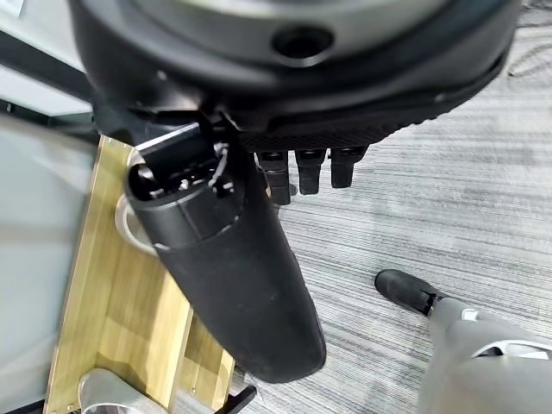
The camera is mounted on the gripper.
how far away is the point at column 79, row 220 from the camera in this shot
495 mm
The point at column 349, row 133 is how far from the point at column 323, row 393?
729 mm
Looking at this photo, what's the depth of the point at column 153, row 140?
59 mm
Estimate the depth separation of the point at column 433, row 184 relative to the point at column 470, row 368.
366 mm
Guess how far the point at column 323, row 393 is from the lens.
626 mm
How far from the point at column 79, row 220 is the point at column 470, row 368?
619 mm
